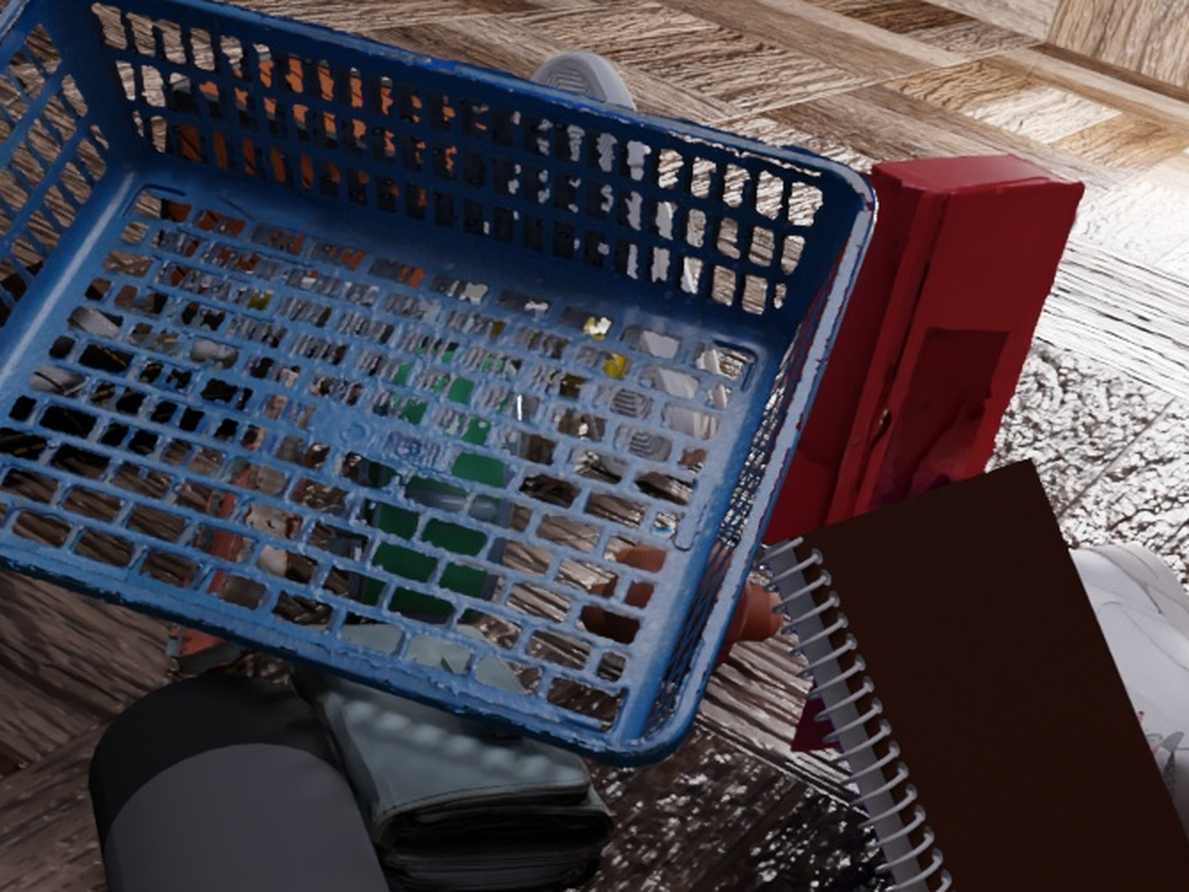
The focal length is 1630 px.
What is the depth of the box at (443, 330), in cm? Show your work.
Edges: (145, 308), (674, 338)
Physical size across the view ≈ 27.3 cm
Size in pixels = sqrt((674 - 145)^2 + (338 - 308)^2) = 530 px
Distance from the camera = focal length * physical size / size in pixels = 1630 * 27.3 / 530 = 84.0 cm
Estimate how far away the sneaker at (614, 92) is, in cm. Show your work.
Edges: (565, 51), (719, 367)
Physical size across the view ≈ 20.1 cm
Size in pixels = sqrt((719 - 565)^2 + (367 - 51)^2) = 352 px
Distance from the camera = focal length * physical size / size in pixels = 1630 * 20.1 / 352 = 93.1 cm
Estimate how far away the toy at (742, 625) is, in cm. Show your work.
Edges: (592, 586), (775, 635)
Physical size across the view ≈ 9.0 cm
Size in pixels = sqrt((775 - 592)^2 + (635 - 586)^2) = 189 px
Distance from the camera = focal length * physical size / size in pixels = 1630 * 9.0 / 189 = 77.6 cm
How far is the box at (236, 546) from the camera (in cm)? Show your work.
Edges: (250, 468), (188, 677)
Physical size across the view ≈ 9.8 cm
Size in pixels = sqrt((250 - 188)^2 + (677 - 468)^2) = 218 px
Distance from the camera = focal length * physical size / size in pixels = 1630 * 9.8 / 218 = 73.3 cm
